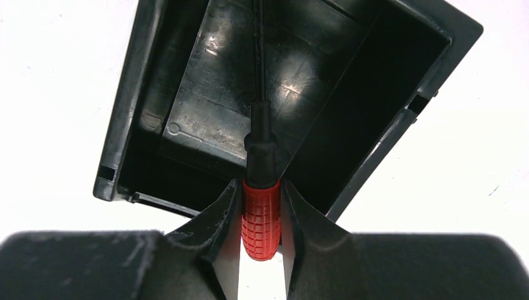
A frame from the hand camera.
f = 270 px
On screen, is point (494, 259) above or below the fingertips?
Below.
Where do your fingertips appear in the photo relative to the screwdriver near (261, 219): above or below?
Above.
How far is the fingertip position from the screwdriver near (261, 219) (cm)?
2.2 centimetres.
